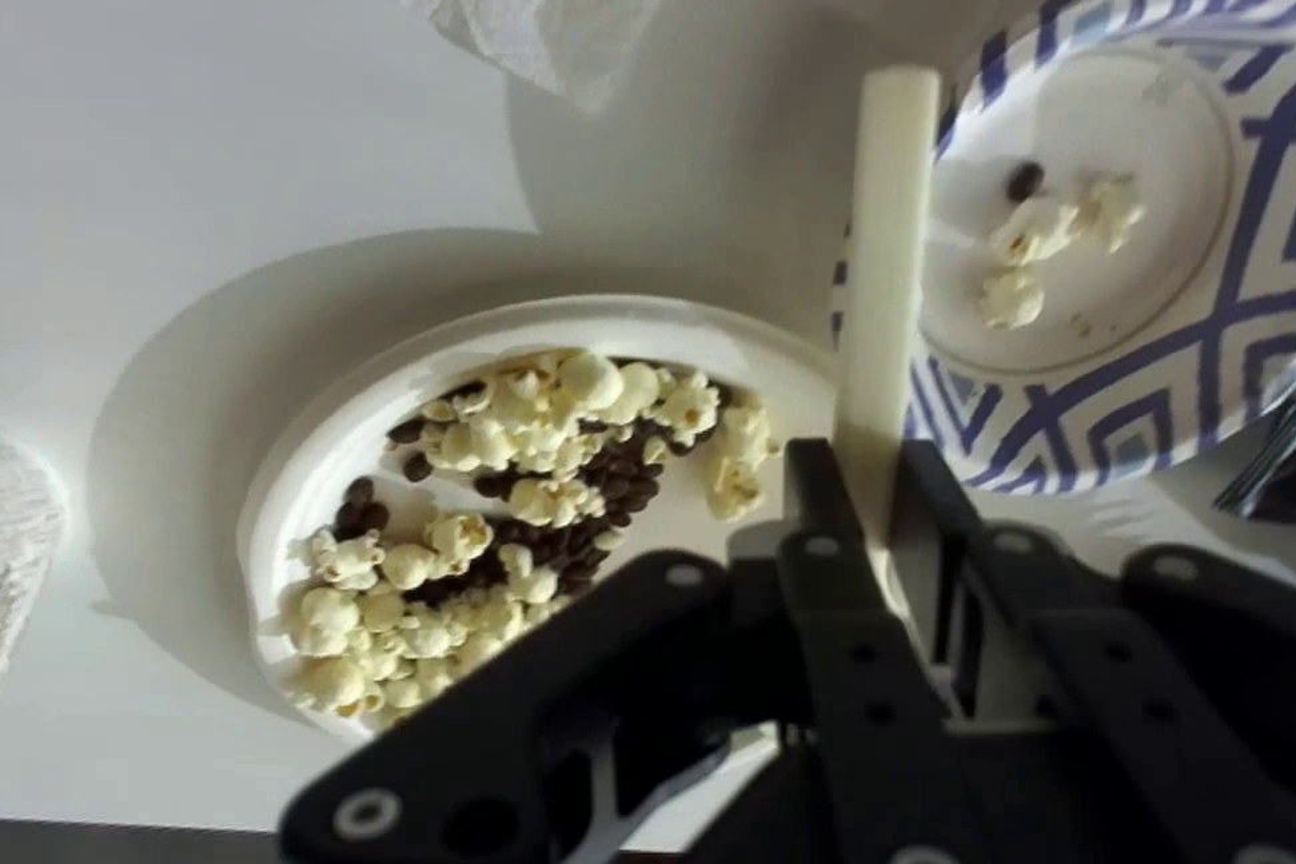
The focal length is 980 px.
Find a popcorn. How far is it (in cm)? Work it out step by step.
Location: (342, 560)
Endpoints: (312, 558), (382, 561)
Size in the image = √((382 - 312)² + (561 - 558)²) = 70 px
Real size ≈ 2.1 cm
Depth = focal length × real size / size in the image = 980 × 2.1 / 70 = 29.4 cm
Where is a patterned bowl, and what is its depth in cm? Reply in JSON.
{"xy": [1191, 75], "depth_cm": 26.0}
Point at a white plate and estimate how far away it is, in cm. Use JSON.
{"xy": [662, 329], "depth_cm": 26.4}
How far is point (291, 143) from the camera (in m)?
0.243
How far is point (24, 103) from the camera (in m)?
0.230
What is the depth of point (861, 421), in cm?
15.8
